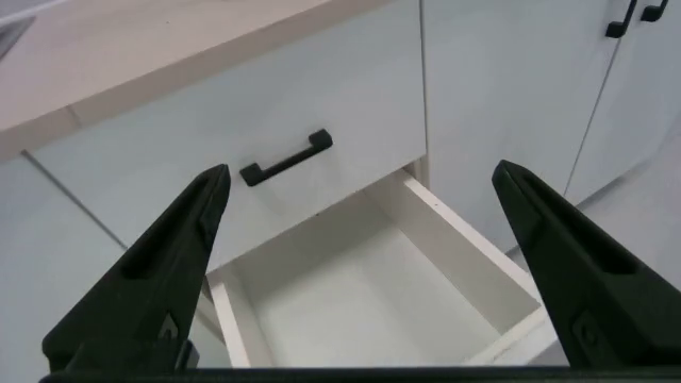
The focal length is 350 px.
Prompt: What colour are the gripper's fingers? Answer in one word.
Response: Black

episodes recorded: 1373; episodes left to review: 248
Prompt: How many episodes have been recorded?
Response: 1373 episodes have been recorded.

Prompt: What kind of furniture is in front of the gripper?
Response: It is a set of white cabinets with drawers and a light countertop.

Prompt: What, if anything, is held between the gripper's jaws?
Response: The gripper isn't holding anything.

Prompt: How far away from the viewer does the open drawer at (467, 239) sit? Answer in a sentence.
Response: The depth of the open drawer at (467, 239) is 17.3 in.

